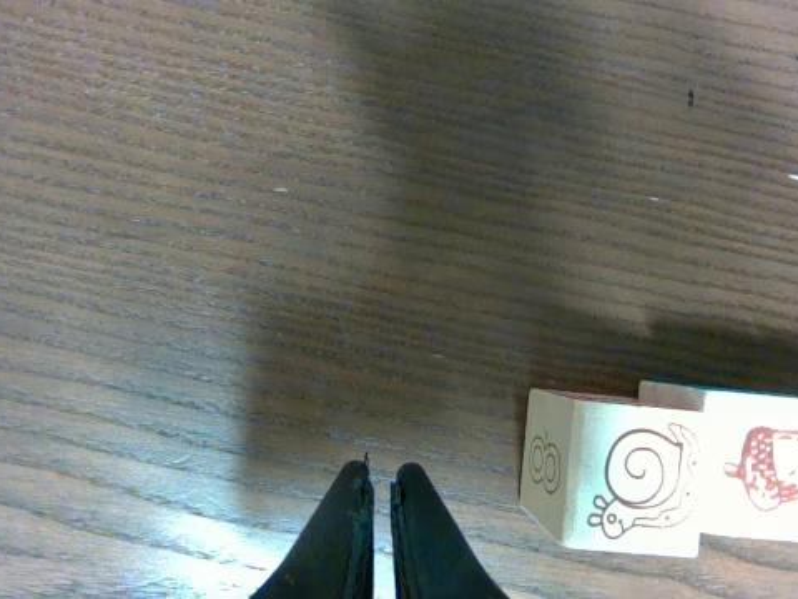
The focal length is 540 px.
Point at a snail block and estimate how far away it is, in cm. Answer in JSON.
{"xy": [630, 483], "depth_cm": 11.1}
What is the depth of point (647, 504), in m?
0.11
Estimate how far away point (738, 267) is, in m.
0.15
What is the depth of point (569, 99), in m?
0.15
